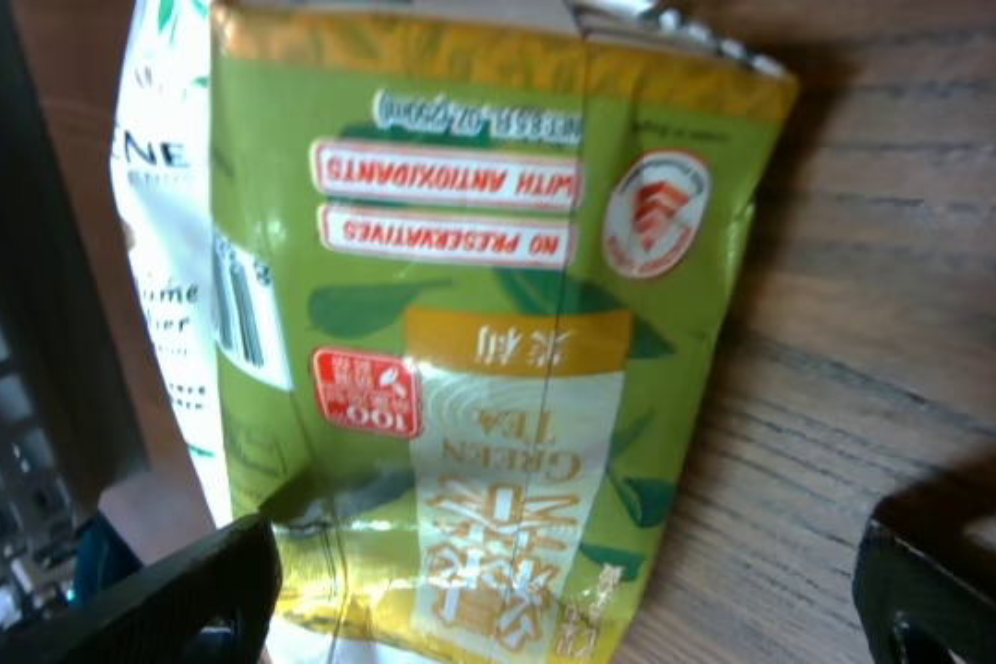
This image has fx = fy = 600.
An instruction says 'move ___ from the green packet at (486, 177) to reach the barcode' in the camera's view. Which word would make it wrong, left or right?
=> Right.
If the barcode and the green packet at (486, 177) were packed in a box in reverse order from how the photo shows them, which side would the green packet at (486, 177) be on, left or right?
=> Left.
